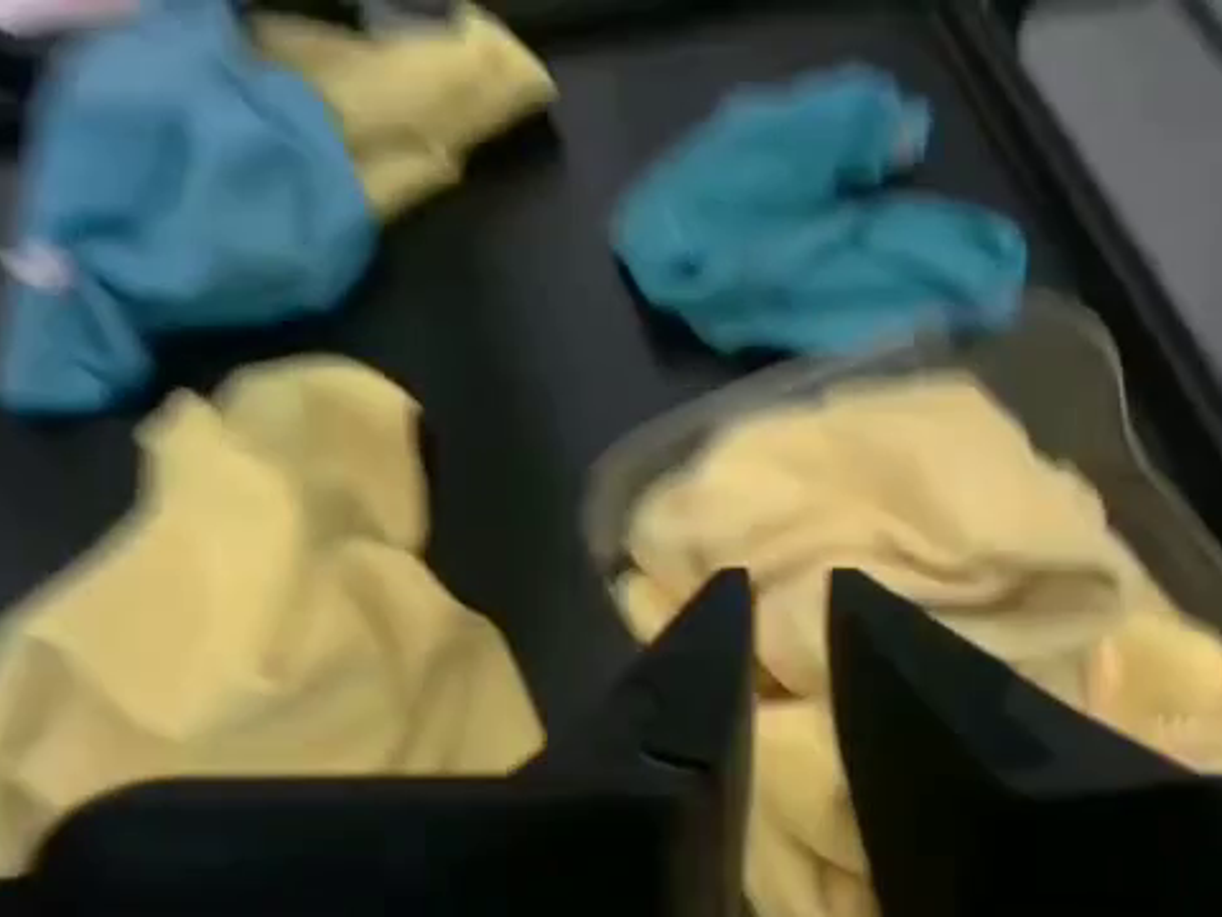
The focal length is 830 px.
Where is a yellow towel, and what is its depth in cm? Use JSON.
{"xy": [423, 87], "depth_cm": 40.9}
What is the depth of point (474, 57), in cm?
40.9
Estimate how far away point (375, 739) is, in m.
0.28
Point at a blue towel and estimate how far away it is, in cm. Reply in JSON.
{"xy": [197, 227], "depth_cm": 35.5}
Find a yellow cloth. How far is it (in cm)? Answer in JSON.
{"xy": [248, 645], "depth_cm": 24.9}
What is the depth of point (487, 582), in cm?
33.2
